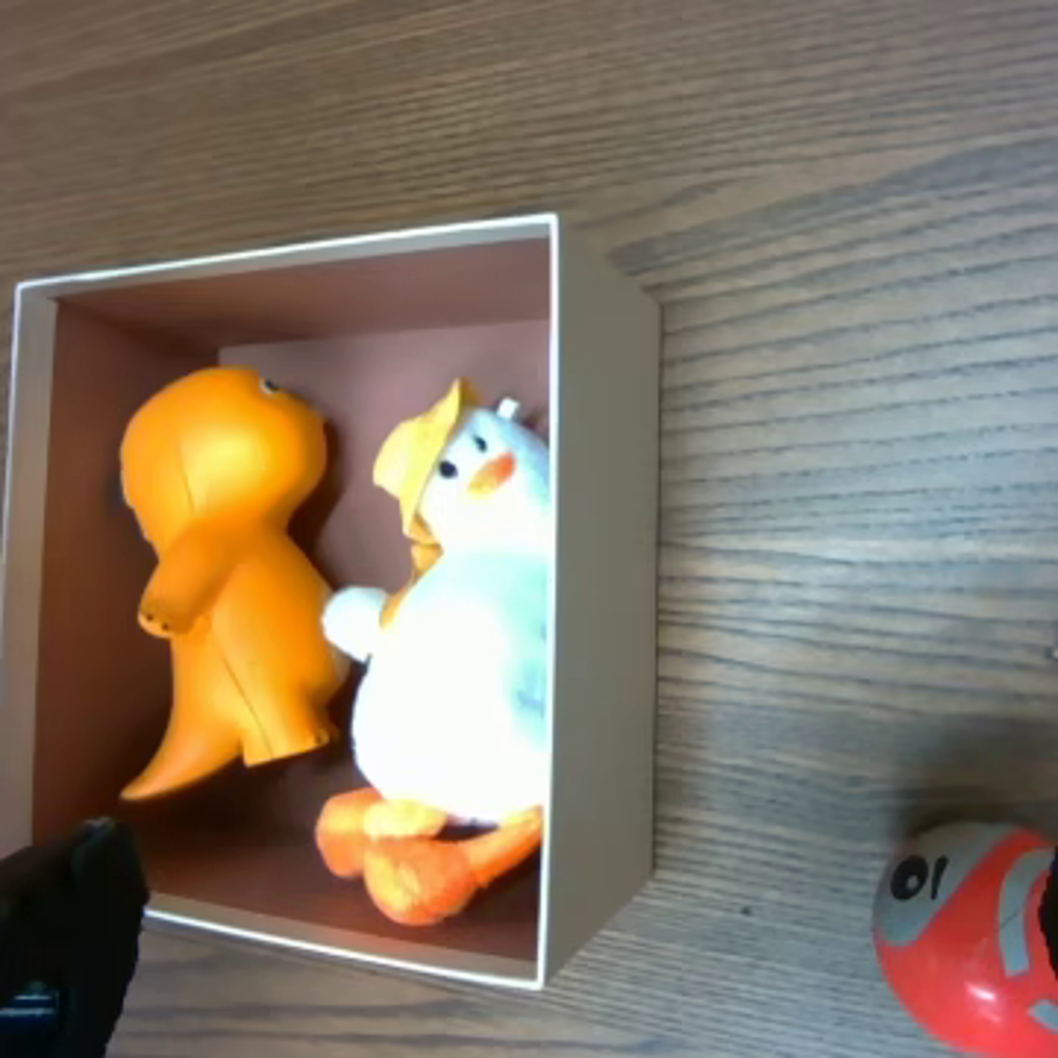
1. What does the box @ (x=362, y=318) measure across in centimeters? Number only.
20.8
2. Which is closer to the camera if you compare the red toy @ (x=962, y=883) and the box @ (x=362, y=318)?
red toy
